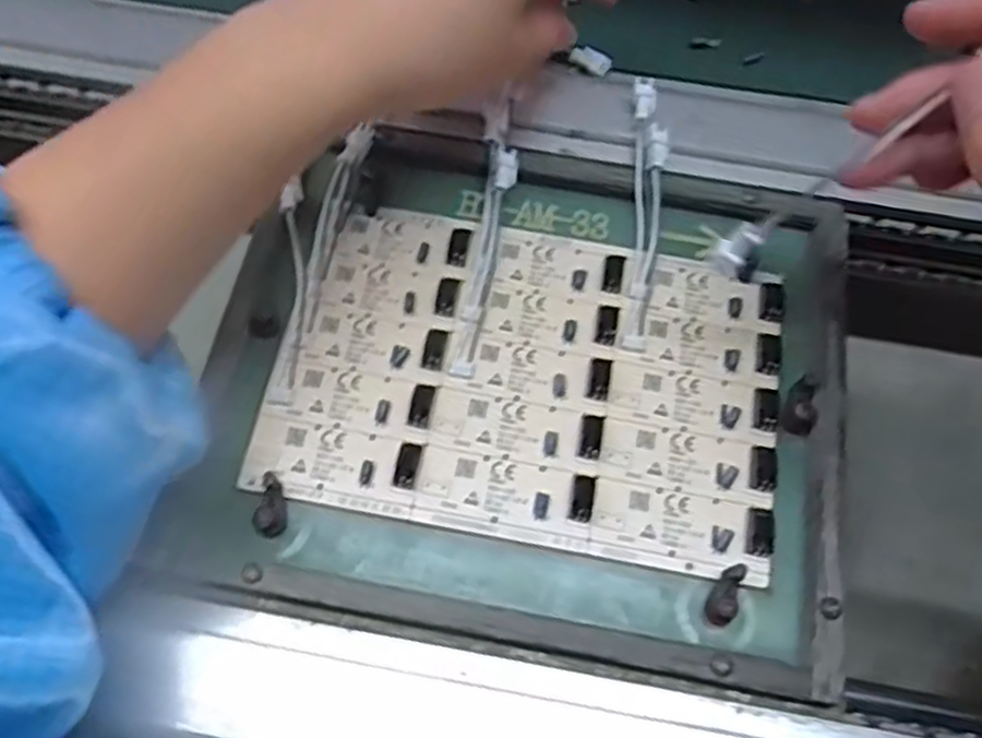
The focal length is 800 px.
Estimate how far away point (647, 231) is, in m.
0.326
